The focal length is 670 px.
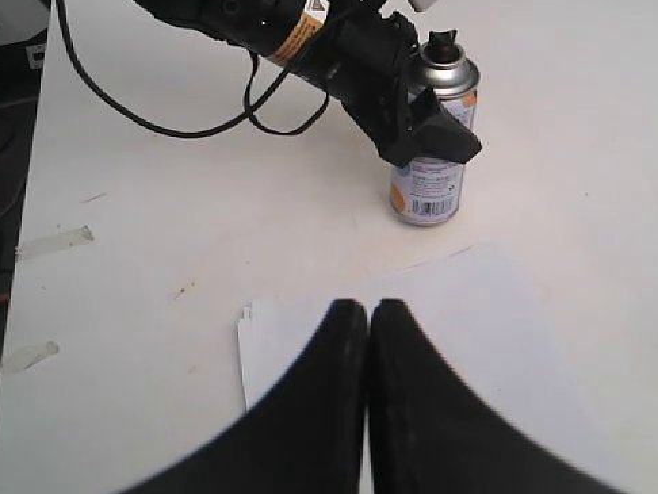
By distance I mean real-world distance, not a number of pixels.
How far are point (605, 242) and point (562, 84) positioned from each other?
0.631 feet

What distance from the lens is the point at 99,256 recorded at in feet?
1.890

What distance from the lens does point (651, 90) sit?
612mm

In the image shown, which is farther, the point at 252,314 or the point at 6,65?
the point at 6,65

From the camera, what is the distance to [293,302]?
0.519 meters

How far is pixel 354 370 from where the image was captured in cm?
9.1

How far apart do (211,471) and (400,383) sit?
0.030 m

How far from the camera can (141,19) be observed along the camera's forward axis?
0.784 m

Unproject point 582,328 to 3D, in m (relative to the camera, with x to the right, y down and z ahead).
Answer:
(0.182, 0.058, 0.478)

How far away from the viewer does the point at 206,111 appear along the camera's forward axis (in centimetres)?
67.2

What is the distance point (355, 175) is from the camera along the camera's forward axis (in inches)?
23.40

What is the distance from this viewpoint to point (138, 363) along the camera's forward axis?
0.509 metres

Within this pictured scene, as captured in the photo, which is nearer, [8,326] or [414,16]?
[8,326]

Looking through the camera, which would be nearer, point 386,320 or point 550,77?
point 386,320

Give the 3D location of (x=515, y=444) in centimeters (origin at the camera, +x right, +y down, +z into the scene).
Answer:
(2.0, 2.1, 7.2)

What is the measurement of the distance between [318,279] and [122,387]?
6.38 inches

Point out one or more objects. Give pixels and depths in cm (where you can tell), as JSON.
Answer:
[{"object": "paper", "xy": [515, 320], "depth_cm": 48.6}, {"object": "can", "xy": [429, 176], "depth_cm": 48.9}, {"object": "black cable", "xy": [161, 130]}, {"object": "nozzle", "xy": [439, 39], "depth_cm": 44.4}]

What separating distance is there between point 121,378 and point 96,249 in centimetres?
12.9
